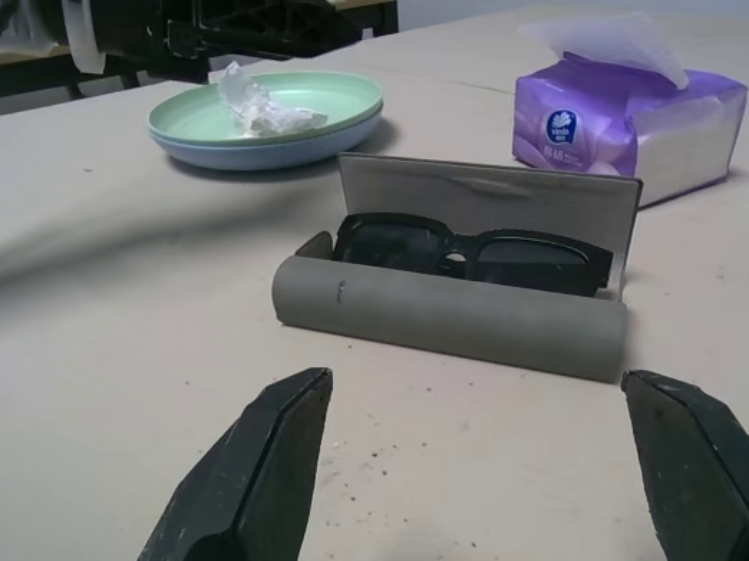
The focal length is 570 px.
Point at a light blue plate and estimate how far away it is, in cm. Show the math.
Pixel: (270, 157)
Opposite edges: (169, 154), (369, 135)
Apparent span = √((369 - 169)² + (154 - 135)²) = 201 px
True span ≈ 14.9 cm
Distance from the camera = focal length × true span / apparent span = 570 × 14.9 / 201 = 42.3 cm
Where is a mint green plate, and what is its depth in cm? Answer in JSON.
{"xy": [192, 115], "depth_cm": 48.3}
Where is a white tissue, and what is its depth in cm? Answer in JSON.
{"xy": [257, 115], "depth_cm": 39.6}
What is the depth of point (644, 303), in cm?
26.4
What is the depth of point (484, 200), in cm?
28.0
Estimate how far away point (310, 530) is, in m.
0.169
